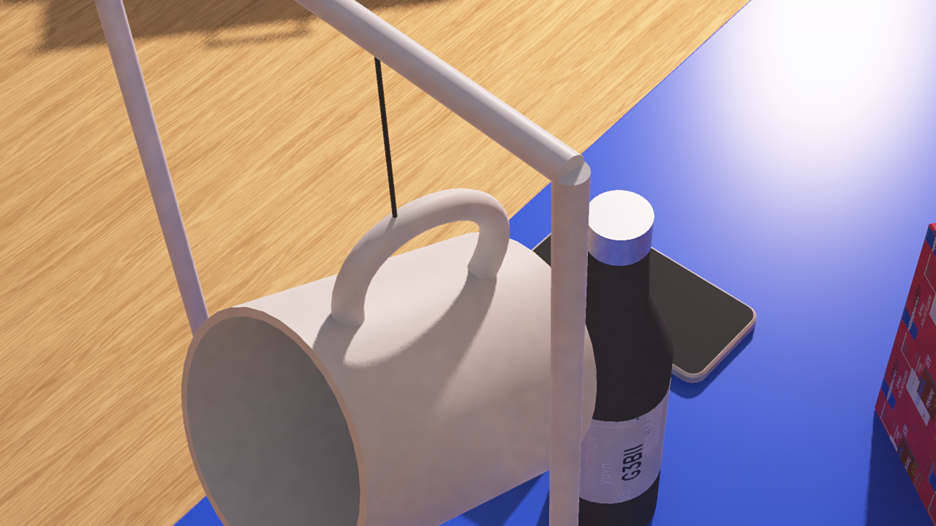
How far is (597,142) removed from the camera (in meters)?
1.002

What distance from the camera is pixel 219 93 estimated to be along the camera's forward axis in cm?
234.8

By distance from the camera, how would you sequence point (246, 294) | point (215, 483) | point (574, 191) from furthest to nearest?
point (246, 294)
point (215, 483)
point (574, 191)

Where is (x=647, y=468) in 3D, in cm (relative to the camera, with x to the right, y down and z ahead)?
(9.3, 10.7, 75.5)

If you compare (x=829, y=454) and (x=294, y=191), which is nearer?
(x=829, y=454)

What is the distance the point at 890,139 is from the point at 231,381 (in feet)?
2.092

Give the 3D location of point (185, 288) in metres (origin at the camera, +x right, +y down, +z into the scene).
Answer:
(-0.119, 0.011, 0.614)

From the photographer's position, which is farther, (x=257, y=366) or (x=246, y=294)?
(x=246, y=294)

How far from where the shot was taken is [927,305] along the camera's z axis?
2.456 feet

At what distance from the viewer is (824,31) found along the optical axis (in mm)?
1068

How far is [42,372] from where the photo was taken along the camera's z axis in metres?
1.990

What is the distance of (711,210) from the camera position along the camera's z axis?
37.62 inches

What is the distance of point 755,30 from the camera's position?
1.072m

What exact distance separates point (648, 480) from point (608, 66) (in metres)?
1.651

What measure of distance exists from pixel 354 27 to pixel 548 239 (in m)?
0.568

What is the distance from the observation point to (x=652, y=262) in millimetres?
917

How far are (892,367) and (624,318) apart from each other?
0.215 m
